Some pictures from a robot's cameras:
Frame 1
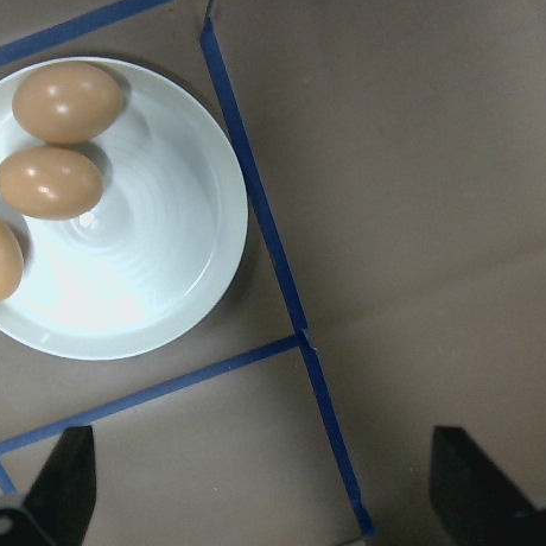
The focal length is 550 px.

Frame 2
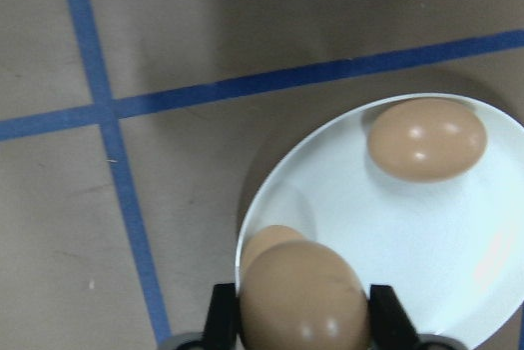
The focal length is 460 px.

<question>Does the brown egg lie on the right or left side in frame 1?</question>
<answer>left</answer>
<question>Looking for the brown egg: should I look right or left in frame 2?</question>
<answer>right</answer>
